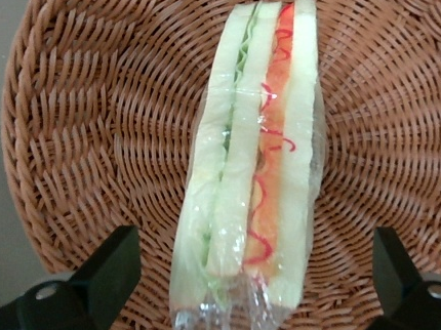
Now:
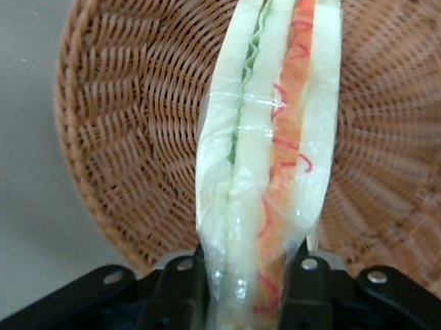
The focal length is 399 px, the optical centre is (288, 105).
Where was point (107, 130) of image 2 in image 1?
[63, 146]
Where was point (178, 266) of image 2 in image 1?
on the gripper
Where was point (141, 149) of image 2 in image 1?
[102, 169]
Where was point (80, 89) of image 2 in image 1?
[35, 96]
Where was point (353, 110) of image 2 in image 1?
[348, 134]
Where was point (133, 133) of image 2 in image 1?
[95, 151]
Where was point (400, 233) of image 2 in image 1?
hidden
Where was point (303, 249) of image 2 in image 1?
on the gripper
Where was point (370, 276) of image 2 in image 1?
on the gripper
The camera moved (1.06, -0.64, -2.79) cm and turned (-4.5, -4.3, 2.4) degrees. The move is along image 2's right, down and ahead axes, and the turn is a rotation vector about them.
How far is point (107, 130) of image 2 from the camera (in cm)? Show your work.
In image 1: (63, 146)
Lens distortion: small
With the camera's turn undone = (63, 146) rotated by (4.5, 4.3, -2.4) degrees = (103, 122)
Shift in y = 122 - 130 = -8 px, too small to triangulate
Estimated depth ~ 27.1 cm
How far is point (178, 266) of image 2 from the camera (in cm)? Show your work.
In image 1: it moves with the camera, so can't triangulate
Estimated depth ~ 11.5 cm
